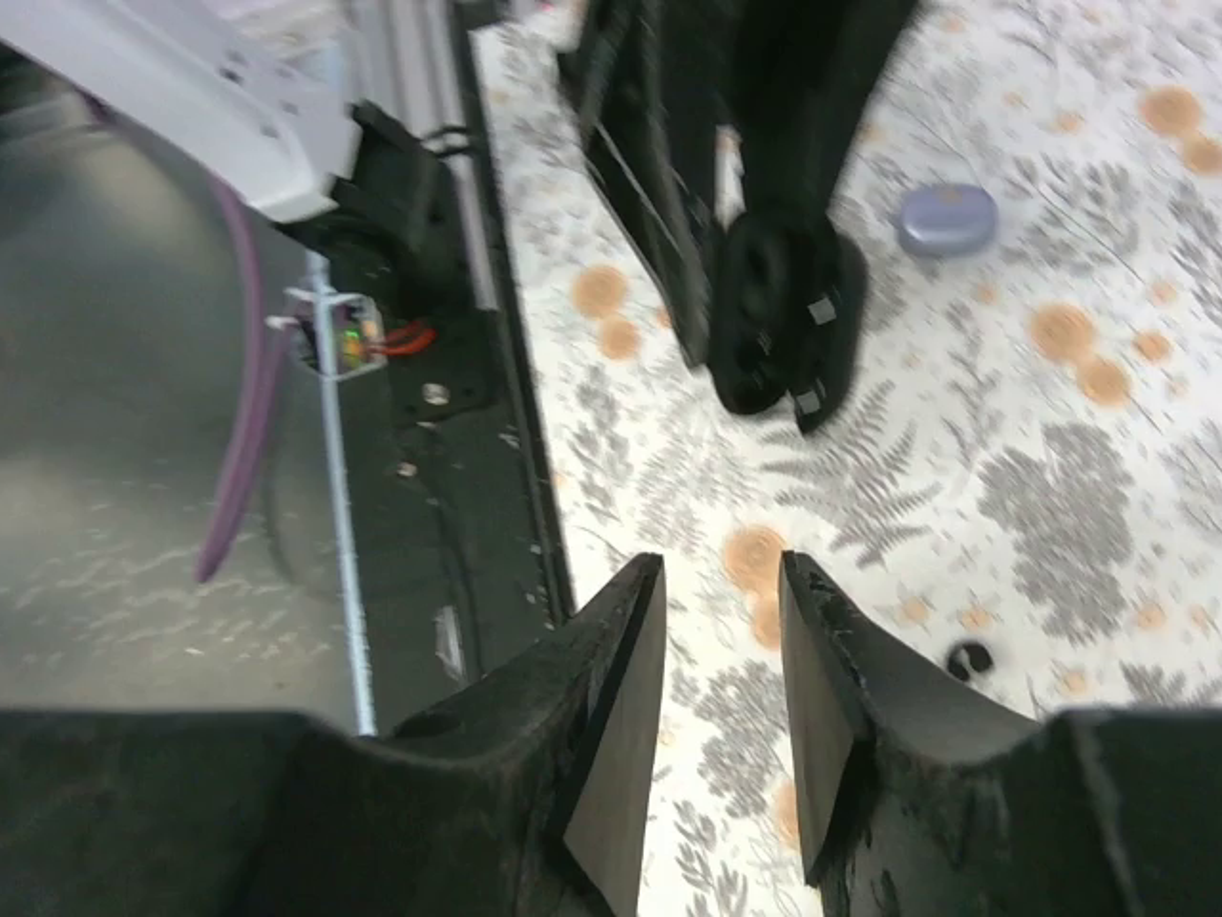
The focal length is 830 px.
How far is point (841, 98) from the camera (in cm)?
21.9
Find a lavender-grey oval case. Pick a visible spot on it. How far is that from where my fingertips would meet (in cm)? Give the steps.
Where the fingertips would meet: pixel (721, 569), depth ≈ 14.9 cm
Lavender-grey oval case: pixel (946, 220), depth ≈ 52.4 cm
Ahead = object depth - fingertip depth = 52.4 - 14.9 = 37.5 cm
Right of the fingertips ≈ 14.1 cm
Down from the fingertips ≈ -17.5 cm
Straight-line distance = sqrt(ahead^2 + right^2 + down^2) = sqrt(37.5^2 + 14.1^2 + (-17.5)^2) = 43.7 cm
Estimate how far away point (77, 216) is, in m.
0.650
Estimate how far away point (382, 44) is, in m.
0.660
